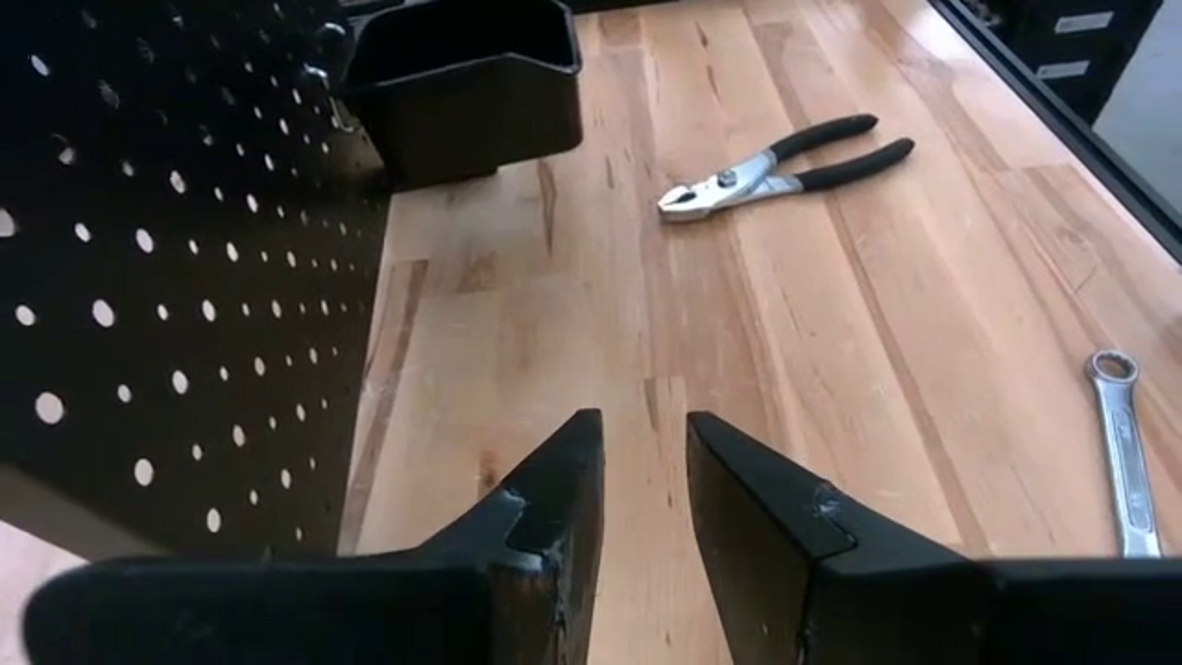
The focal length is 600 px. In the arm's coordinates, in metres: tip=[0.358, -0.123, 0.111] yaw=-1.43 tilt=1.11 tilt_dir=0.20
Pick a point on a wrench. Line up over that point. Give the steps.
Wrench: pixel (1110, 368)
Where the gripper would land: (670, 632)
Error right in the picture ≈ 0.179 m
Error up in the picture ≈ 0.089 m
Picture right, in the arm's axes = (cos(yaw), sin(yaw)) = (cos(-1.43), sin(-1.43)) = (0.140, -0.990)
Picture up, in the arm's axes = (-sin(yaw), cos(yaw)) = (0.990, 0.140)
Move = error right · picture right + error up · picture up = 0.179 · (0.140, -0.990) + 0.089 · (0.990, 0.140) = (0.113, -0.165) m
New position = tip + move = (0.358, -0.123) + (0.113, -0.165) = (0.471, -0.288) m
Length of the move = √(0.113² + (-0.165)²) = 0.200 m
Lined up to begin with (within 0.02 m)? 0.200 ≥ 0.02, so no
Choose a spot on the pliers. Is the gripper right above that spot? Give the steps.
Pliers: pixel (745, 183)
Where the gripper would land: (670, 632)
Error right in the picture ≈ 0.060 m
Error up in the picture ≈ 0.221 m
Picture right, in the arm's axes = (cos(yaw), sin(yaw)) = (cos(-1.43), sin(-1.43)) = (0.140, -0.990)
Picture up, in the arm's axes = (-sin(yaw), cos(yaw)) = (0.990, 0.140)
Move = error right · picture right + error up · picture up = 0.060 · (0.140, -0.990) + 0.221 · (0.990, 0.140) = (0.227, -0.028) m
New position = tip + move = (0.358, -0.123) + (0.227, -0.028) = (0.585, -0.151) m
Length of the move = √(0.227² + (-0.028)²) = 0.229 m
Lined up (within 0.02 m)? 0.229 ≥ 0.02, so no
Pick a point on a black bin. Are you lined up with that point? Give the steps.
Black bin: pixel (457, 89)
Where the gripper would land: (670, 632)
Error right in the picture ≈ -0.071 m
Error up in the picture ≈ 0.190 m
Picture right, in the arm's axes = (cos(yaw), sin(yaw)) = (cos(-1.43), sin(-1.43)) = (0.140, -0.990)
Picture up, in the arm's axes = (-sin(yaw), cos(yaw)) = (0.990, 0.140)
Move = error right · picture right + error up · picture up = -0.071 · (0.140, -0.990) + 0.190 · (0.990, 0.140) = (0.178, 0.097) m
New position = tip + move = (0.358, -0.123) + (0.178, 0.097) = (0.536, -0.026) m
Length of the move = √(0.178² + 0.097²) = 0.203 m
Lined up (within 0.02 m)? 0.203 ≥ 0.02, so no
